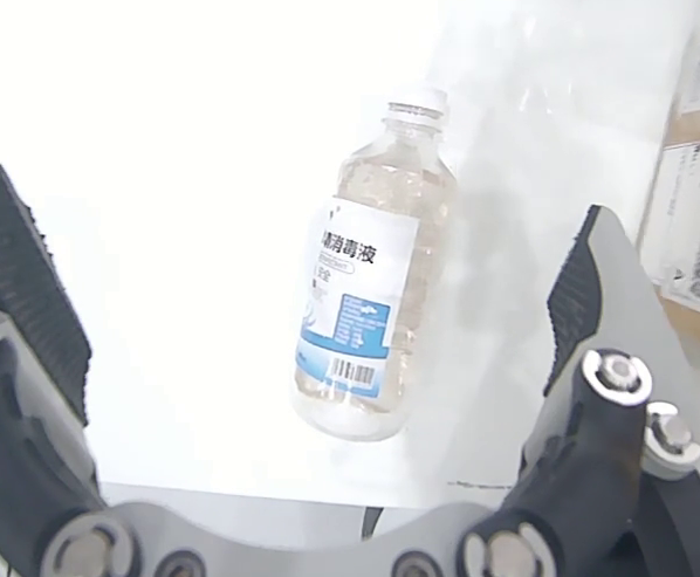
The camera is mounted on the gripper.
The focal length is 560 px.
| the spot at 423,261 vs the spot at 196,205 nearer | spot at 423,261 |
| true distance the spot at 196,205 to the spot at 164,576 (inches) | 12 |
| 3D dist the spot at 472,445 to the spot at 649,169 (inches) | 8 |
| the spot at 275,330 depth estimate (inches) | 14 |
